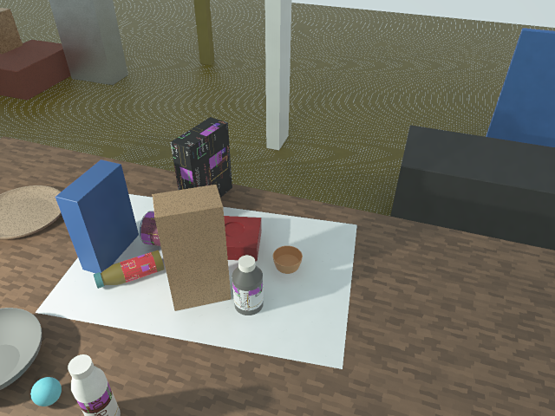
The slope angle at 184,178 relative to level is 90 deg.
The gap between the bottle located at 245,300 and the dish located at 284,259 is 7.1 centimetres.
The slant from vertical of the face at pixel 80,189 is 90 deg.
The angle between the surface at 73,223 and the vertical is 0 deg.
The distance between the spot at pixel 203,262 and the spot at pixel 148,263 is 16.6 centimetres.
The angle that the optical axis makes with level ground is 39 deg.
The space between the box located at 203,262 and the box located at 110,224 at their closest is 14.8 centimetres.
